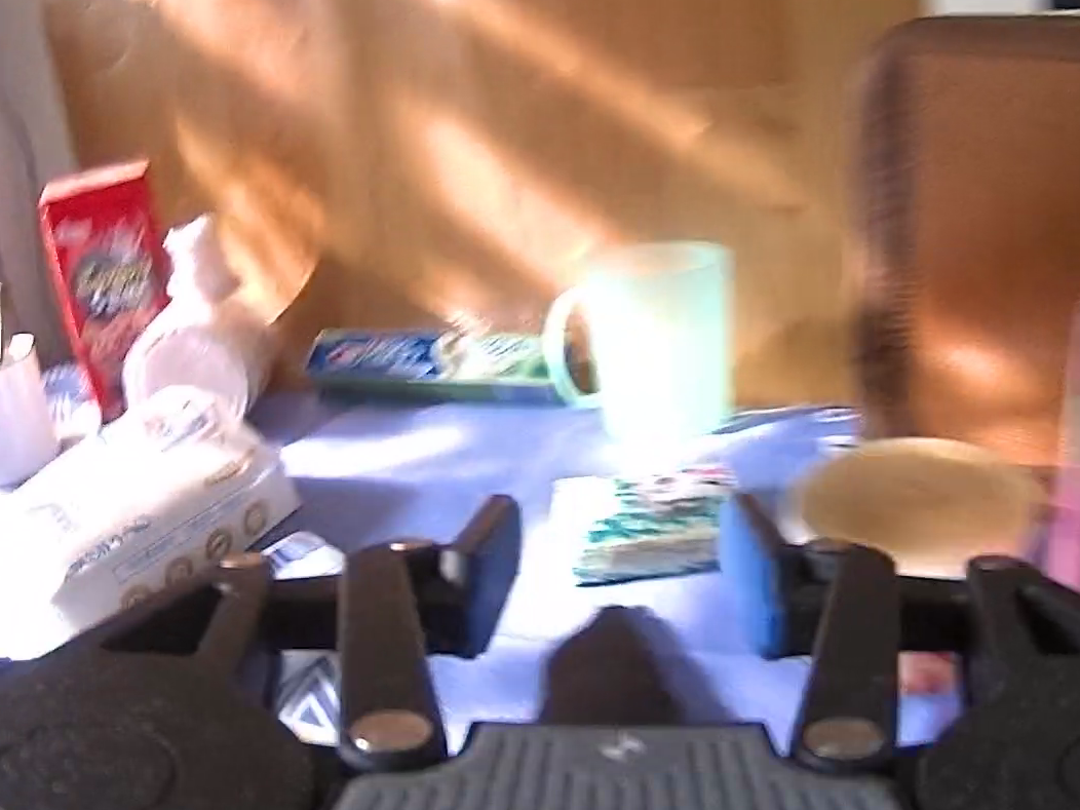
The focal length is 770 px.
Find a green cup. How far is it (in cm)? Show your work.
Position in the image: (657, 300)
Endpoints: (543, 348), (730, 348)
Span in the image = 730 - 543 = 187 px
Physical span ~ 10.3 cm
Depth = focal length * physical span / span in the image = 770 * 10.3 / 187 = 42.4 cm
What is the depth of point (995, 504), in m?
0.216
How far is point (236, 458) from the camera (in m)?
0.326
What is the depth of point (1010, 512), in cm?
21.1
